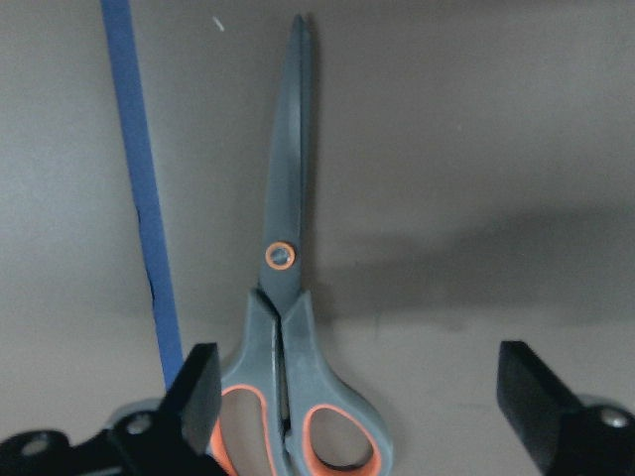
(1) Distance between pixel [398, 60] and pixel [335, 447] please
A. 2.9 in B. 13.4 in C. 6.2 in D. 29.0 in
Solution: C
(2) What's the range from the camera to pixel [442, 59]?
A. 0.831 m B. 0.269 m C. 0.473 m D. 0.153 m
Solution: D
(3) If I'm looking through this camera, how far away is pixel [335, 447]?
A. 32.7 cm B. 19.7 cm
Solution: B
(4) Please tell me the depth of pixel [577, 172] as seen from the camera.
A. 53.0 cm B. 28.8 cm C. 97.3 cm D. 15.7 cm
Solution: D
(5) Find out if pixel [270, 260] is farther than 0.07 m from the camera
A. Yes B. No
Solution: A
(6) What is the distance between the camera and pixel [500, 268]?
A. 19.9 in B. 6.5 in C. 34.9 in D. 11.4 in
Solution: B
